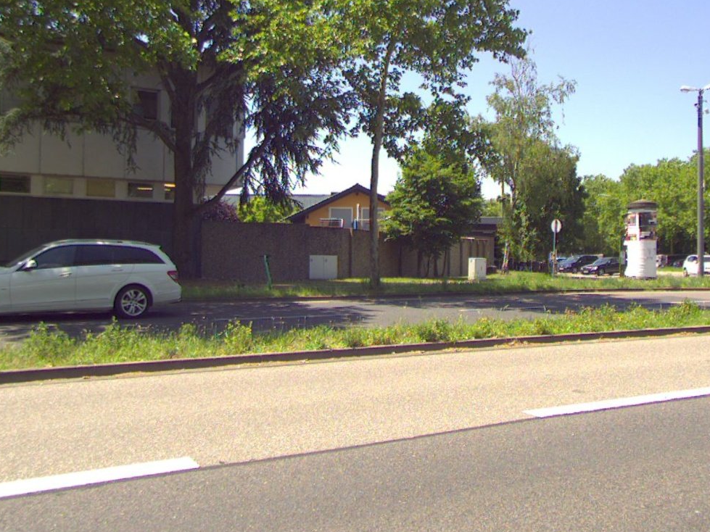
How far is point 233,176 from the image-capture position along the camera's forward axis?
29096 millimetres

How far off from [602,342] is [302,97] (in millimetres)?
12356

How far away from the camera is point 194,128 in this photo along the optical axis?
28.1 m

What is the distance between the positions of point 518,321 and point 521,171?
108 feet

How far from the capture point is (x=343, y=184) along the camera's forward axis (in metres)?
64.0

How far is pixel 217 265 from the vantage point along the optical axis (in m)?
29.4

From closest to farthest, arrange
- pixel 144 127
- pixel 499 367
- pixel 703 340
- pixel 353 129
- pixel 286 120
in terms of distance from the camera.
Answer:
pixel 499 367, pixel 703 340, pixel 353 129, pixel 286 120, pixel 144 127

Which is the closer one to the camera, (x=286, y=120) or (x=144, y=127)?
(x=286, y=120)

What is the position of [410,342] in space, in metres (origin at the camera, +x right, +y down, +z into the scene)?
(0.76, 1.03, 10.05)

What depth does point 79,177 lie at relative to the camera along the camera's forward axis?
1038 inches

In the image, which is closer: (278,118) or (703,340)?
(703,340)

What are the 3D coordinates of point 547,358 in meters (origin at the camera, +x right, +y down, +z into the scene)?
(2.42, 1.12, 9.17)

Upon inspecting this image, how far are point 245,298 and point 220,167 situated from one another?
12359 millimetres

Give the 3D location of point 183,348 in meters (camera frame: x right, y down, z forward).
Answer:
(-2.09, 0.97, 8.65)

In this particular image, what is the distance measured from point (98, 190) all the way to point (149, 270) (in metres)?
14.6

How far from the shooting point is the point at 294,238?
3110 cm

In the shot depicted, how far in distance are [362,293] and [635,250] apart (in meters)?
24.3

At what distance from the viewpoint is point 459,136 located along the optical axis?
68.9ft

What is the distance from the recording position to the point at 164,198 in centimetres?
2802

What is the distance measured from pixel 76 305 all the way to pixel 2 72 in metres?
10.9

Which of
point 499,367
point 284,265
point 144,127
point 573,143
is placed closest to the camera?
point 499,367

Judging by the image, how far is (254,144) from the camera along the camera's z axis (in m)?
24.9

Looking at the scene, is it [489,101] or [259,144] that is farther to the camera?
[489,101]
